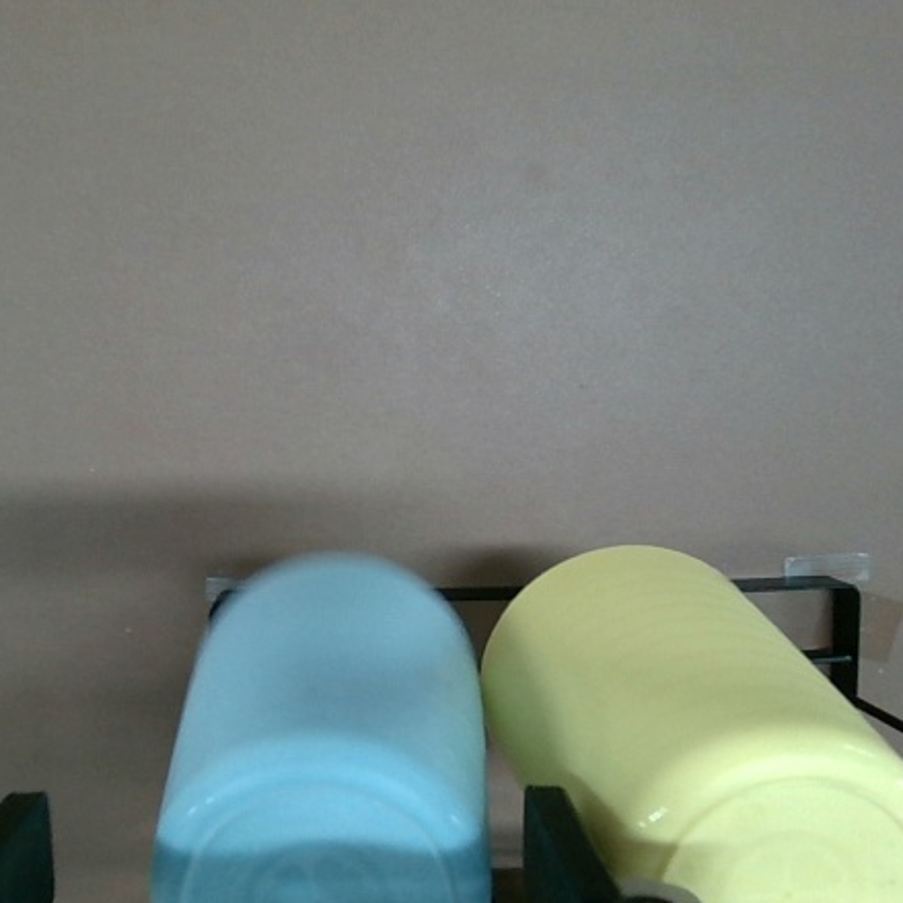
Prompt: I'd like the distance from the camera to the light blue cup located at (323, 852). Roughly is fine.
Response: 133 millimeters

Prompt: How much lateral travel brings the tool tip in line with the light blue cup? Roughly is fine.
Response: right by 7 millimeters

